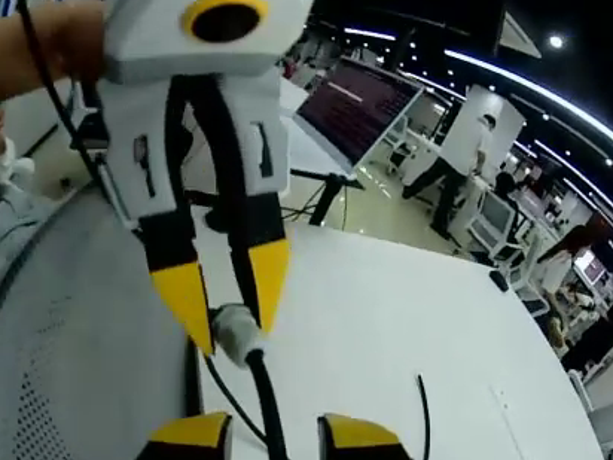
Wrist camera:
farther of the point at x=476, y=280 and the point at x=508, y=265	The point at x=508, y=265
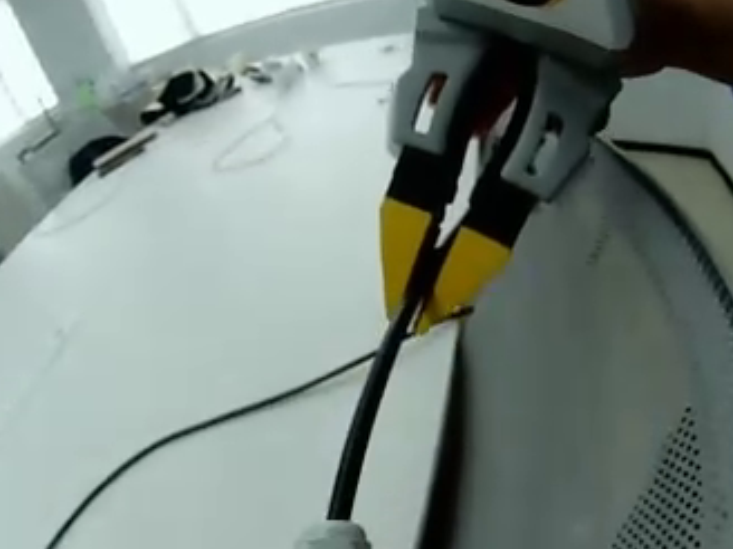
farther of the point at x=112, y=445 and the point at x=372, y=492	The point at x=112, y=445
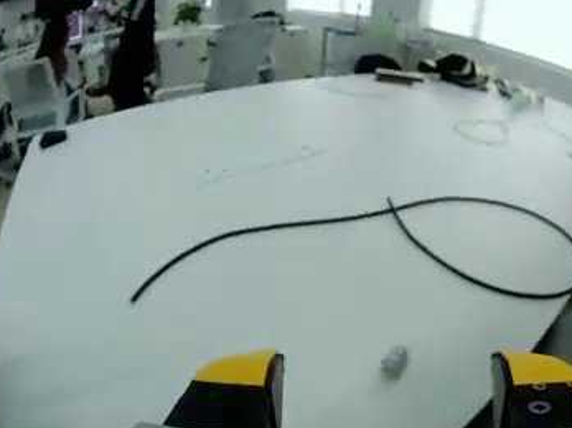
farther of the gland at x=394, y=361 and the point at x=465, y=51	The point at x=465, y=51
